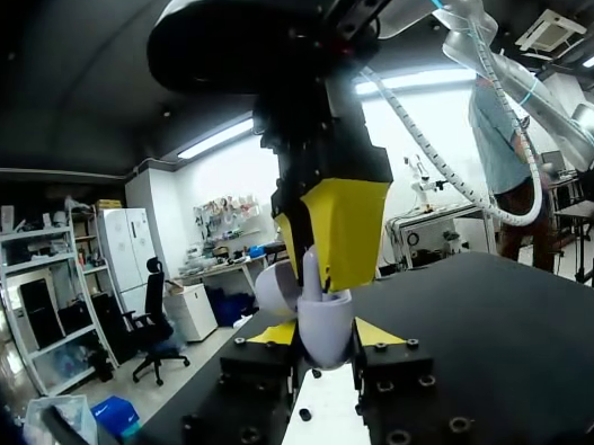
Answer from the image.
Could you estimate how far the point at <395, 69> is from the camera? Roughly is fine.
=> Around 8 feet.
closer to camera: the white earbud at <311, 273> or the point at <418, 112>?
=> The white earbud at <311, 273>.
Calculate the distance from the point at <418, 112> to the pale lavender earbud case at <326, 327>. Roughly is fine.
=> Around 11 feet.
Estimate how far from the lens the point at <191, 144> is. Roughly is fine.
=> Around 10 feet.
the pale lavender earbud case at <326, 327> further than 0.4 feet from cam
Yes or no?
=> No.
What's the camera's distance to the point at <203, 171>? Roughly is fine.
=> Around 12 feet.
